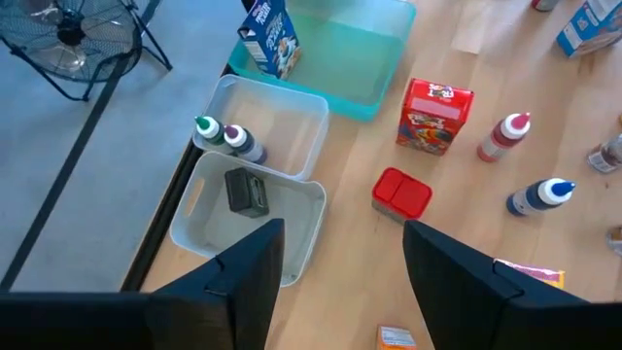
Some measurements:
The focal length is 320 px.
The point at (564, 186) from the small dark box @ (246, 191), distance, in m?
0.369
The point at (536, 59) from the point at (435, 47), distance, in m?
0.152
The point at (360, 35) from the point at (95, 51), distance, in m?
1.565
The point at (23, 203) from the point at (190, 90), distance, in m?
1.048
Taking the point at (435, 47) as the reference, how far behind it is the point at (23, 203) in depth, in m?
1.102
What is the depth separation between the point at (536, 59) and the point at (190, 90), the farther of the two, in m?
1.136
